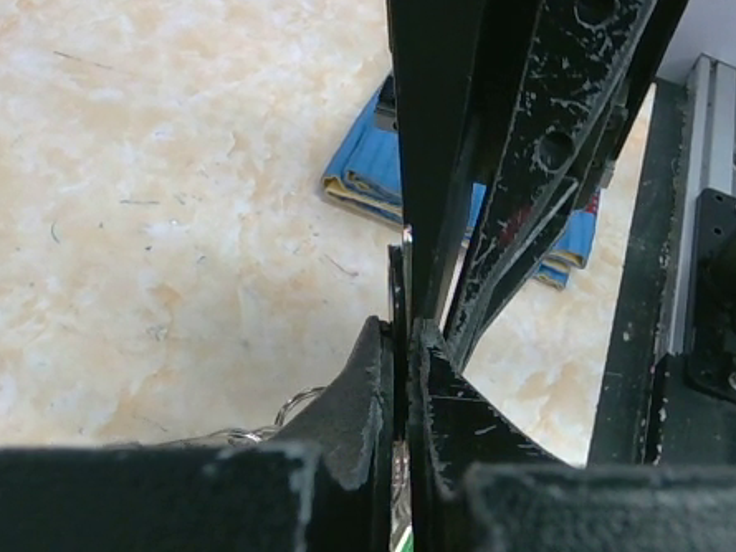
What's the length of the vector from point x=273, y=288 to point x=647, y=318 in centimeters? A rough figure will do. Leave out the unit. -> 28
What's the length of the vector from point x=101, y=288 to point x=308, y=157 in centimeters? A rough figure will do. Leave out the unit. -> 17
What's the length of the vector from point x=364, y=200 to point x=417, y=91 in centimeters? A rough figure will do. Leave out the unit. -> 31
Looking at this photo, what's the depth of point x=273, y=288 in centimeters? A rough figure will do. Leave out the unit. -> 42
How far away does point x=308, y=157 sit from the point where this was shot in centimeters? A rough figure will do. Leave out the unit. -> 49
Please report the distance between the lens and point x=101, y=288. I need it in centimeters. A rough figure will do. Leave out the unit. -> 40
Pick the farther one: point x=364, y=200 or point x=417, y=91. -> point x=364, y=200
Find out if point x=692, y=189 is farther than 68cm from the camera
Reply YES or NO. -> NO
